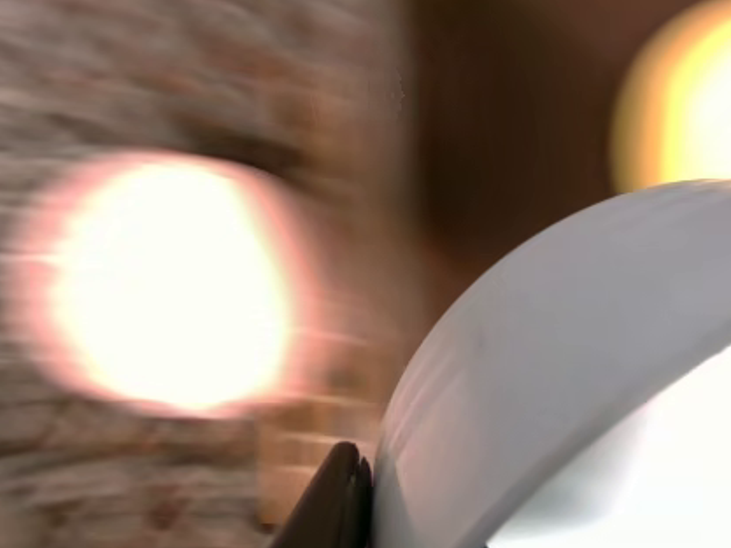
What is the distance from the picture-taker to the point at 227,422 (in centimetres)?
28.9

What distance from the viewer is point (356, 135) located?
1.000 ft

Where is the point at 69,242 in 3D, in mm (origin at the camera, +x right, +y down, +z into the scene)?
(-160, -17, 307)

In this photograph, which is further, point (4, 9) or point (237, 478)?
point (4, 9)

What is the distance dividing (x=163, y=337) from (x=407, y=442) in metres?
0.246

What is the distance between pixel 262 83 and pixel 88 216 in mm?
119

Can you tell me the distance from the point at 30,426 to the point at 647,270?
0.319 metres

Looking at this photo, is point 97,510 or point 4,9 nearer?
point 97,510

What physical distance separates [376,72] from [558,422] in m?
0.282

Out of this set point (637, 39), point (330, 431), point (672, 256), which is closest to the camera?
point (672, 256)

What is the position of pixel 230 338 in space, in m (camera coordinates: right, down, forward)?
(-0.070, 0.033, 0.295)

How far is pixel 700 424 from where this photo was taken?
113 mm

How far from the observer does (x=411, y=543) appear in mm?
63

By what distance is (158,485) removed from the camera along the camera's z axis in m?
0.288

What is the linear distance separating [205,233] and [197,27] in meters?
0.119

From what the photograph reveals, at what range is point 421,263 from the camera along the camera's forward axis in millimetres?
294

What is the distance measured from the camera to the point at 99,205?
30.9 cm

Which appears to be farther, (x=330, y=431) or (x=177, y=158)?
(x=177, y=158)

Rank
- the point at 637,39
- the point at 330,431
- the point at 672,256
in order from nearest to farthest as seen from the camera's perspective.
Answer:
1. the point at 672,256
2. the point at 330,431
3. the point at 637,39

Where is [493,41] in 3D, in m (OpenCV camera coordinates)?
(0.071, -0.129, 0.313)

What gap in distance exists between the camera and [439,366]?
0.281ft

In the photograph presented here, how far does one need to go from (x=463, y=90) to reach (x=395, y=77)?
0.124ft

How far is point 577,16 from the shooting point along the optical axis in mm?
312
